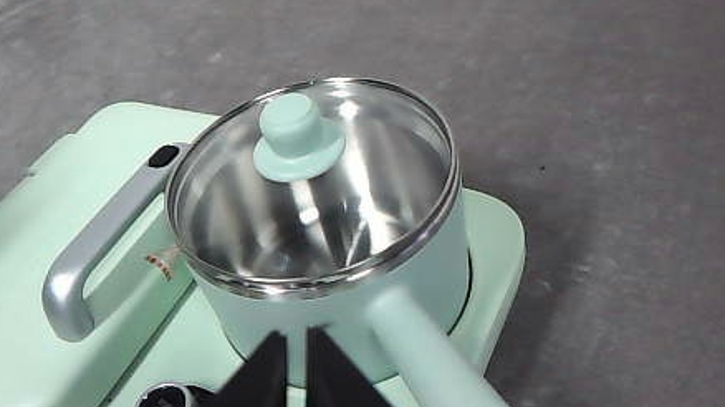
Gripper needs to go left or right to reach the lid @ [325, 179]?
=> right
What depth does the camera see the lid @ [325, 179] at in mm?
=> 373
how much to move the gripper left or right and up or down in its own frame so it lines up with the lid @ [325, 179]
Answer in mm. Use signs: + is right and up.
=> [16, -64]
